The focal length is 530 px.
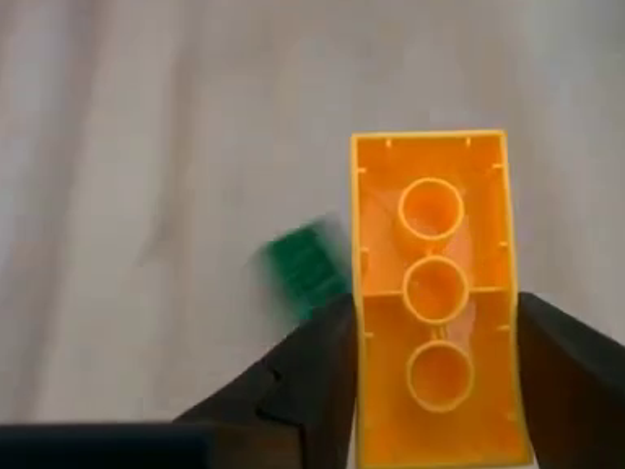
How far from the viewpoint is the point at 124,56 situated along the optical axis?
279 mm

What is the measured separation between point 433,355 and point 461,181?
0.120 ft

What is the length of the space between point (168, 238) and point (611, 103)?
0.25m

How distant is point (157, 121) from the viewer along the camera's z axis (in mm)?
264

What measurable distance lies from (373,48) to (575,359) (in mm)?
251

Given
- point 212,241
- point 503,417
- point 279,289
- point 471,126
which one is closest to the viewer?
point 503,417

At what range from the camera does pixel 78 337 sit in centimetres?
22.2

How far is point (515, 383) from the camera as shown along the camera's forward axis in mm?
94

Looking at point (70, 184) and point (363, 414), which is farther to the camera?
point (70, 184)

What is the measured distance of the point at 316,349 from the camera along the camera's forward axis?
7.9cm

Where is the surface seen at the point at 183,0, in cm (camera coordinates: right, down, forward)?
(-7.0, -12.8, 29.6)

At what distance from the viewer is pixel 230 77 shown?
0.28 metres

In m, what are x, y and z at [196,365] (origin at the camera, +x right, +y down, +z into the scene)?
(-0.046, 0.052, 0.218)

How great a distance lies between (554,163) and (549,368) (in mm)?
215

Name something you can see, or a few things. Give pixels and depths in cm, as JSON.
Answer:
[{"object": "orange building brick", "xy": [435, 295], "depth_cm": 10.1}]

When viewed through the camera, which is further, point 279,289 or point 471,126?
point 471,126

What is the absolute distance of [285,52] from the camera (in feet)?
0.93

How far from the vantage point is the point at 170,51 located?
0.28 metres
